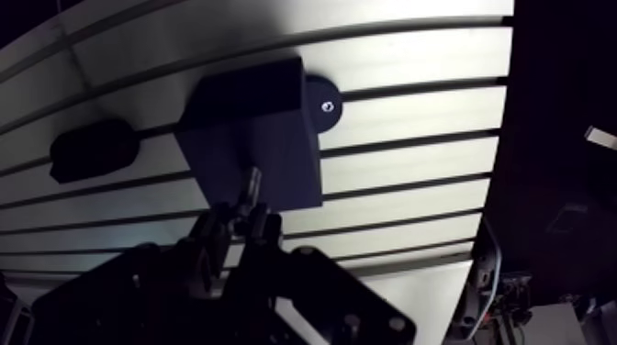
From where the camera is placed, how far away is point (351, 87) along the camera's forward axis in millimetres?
246

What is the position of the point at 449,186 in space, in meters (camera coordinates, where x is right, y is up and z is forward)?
(0.137, -0.004, 0.313)

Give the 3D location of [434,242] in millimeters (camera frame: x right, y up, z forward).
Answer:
(145, -67, 370)

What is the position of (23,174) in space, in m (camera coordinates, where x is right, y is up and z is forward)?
(-0.318, 0.008, 0.303)

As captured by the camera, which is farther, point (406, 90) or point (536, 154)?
point (536, 154)

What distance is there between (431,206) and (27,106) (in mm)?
403

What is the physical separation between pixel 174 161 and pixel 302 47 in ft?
0.491

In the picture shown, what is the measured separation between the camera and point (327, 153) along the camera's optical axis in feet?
0.959

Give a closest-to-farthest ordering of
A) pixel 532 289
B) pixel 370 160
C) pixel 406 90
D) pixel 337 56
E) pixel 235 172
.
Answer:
pixel 235 172 → pixel 337 56 → pixel 406 90 → pixel 370 160 → pixel 532 289

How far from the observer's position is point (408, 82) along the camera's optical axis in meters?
0.241

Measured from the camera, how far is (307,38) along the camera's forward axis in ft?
0.742

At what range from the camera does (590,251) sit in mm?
2147

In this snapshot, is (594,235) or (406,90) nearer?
(406,90)

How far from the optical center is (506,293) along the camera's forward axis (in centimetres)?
212.3

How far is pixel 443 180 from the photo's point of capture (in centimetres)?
31.3

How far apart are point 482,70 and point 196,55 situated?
0.213 m

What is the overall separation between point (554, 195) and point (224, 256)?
2.159 metres

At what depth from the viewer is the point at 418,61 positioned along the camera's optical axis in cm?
23.0

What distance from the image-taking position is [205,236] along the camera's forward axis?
14.2cm

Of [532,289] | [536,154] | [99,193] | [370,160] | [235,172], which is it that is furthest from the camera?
[532,289]

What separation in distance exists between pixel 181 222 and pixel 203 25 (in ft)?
0.689

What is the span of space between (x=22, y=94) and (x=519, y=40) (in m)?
1.473

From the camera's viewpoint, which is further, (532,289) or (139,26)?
(532,289)
